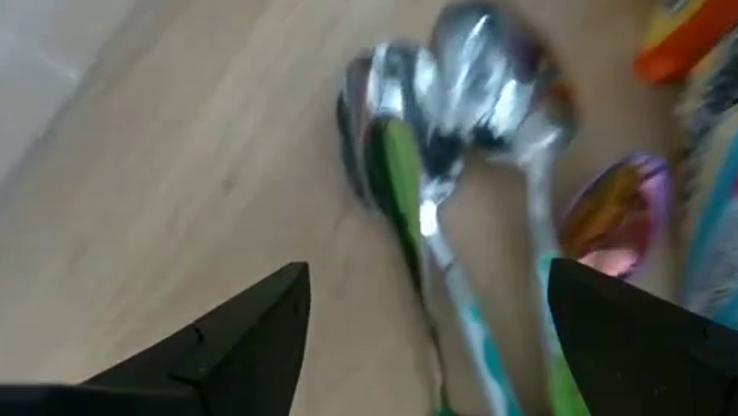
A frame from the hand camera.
distance camera to the spoons near (475, 125) (cm) = 14
sensor-to-spot at (428, 27) distance (cm) = 15
the spoons near (475, 125) to the spot at (613, 288) dist (cm) = 7
the spot at (716, 47) depth estimate (cm) = 14
measured depth of the spot at (318, 240) (cm) = 14
front-most of the spot at (228, 356), the spot at (283, 128) = spot at (228, 356)
the spot at (613, 288)-the spot at (68, 382) closer to camera = spot at (613, 288)
